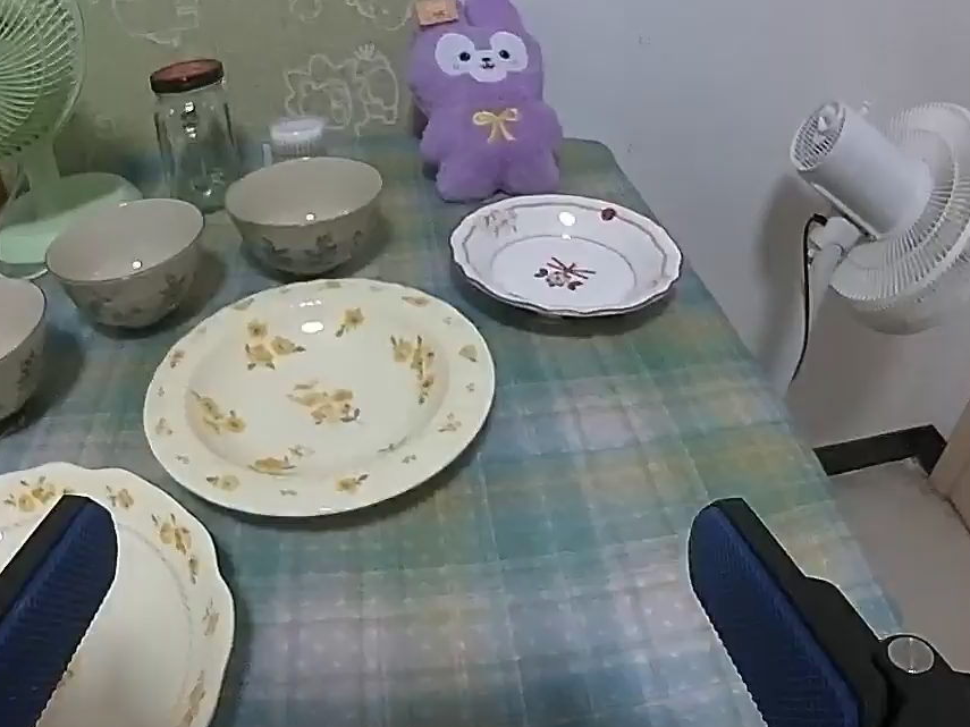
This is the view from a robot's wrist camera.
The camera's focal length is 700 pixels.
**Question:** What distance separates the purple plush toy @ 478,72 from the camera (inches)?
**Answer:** 24.8 in

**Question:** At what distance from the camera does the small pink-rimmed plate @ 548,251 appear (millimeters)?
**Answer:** 558 mm

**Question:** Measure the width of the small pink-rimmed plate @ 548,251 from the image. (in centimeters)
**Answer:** 17.3 cm

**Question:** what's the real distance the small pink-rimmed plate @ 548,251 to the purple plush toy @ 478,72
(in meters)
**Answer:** 0.195 m

